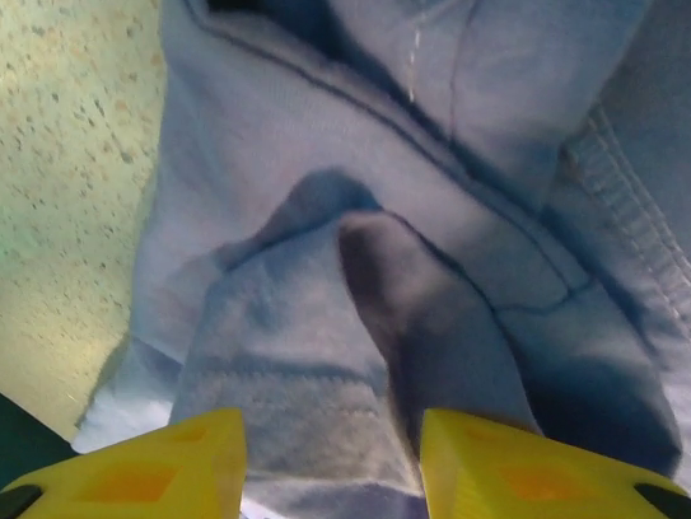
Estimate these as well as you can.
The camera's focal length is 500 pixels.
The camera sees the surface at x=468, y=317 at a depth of 0.10 m.
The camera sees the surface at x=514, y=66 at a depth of 0.06 m.
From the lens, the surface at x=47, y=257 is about 0.21 m away.
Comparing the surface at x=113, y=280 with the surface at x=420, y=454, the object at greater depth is the surface at x=113, y=280.
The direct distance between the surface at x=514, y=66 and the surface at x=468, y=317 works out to 0.05 m.
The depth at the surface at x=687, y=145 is 0.07 m.
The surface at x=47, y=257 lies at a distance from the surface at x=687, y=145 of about 0.22 m.
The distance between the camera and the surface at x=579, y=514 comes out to 0.06 m.
